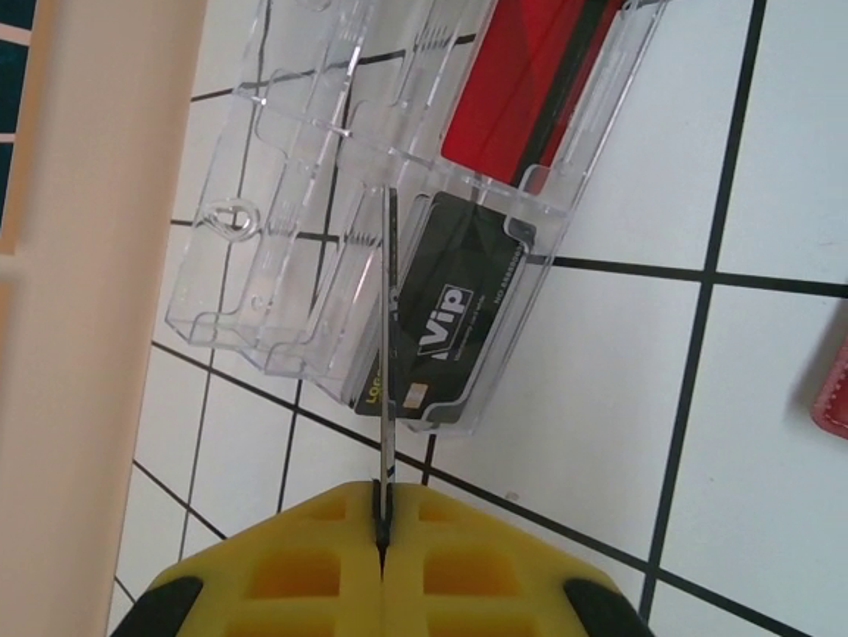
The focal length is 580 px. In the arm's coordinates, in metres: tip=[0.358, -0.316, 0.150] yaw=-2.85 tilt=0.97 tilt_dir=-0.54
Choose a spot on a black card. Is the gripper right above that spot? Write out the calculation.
Black card: at (459, 299)
Spot straight below the gripper: (677, 462)
Offset right in the image ≈ -0.067 m
Offset up in the image ≈ 0.061 m
Image right, in the arm's axes = (cos(yaw), sin(yaw)) = (cos(-2.85), sin(-2.85)) = (-0.958, -0.287)
Image up, in the arm's axes = (-sin(yaw), cos(yaw)) = (0.287, -0.958)
Move = offset right * image right + offset up * image up = -0.067 * (-0.958, -0.287) + 0.061 * (0.287, -0.958) = (0.082, -0.039) m
Target = tip + move = (0.358, -0.316) + (0.082, -0.039) = (0.440, -0.355) m
Distance to move = sqrt(0.082^2 + (-0.039)^2) = 0.091 m
Lined up (within 0.02 m)? 0.091 >= 0.02, so no
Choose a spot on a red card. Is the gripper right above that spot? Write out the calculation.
Red card: at (532, 56)
Spot straight below the gripper: (677, 462)
Offset right in the image ≈ -0.024 m
Offset up in the image ≈ 0.143 m
Image right, in the arm's axes = (cos(yaw), sin(yaw)) = (cos(-2.85), sin(-2.85)) = (-0.958, -0.287)
Image up, in the arm's axes = (-sin(yaw), cos(yaw)) = (0.287, -0.958)
Move = offset right * image right + offset up * image up = -0.024 * (-0.958, -0.287) + 0.143 * (0.287, -0.958) = (0.064, -0.130) m
Target = tip + move = (0.358, -0.316) + (0.064, -0.130) = (0.422, -0.446) m
Distance to move = sqrt(0.064^2 + (-0.130)^2) = 0.145 m
Lined up (within 0.02 m)? 0.145 >= 0.02, so no
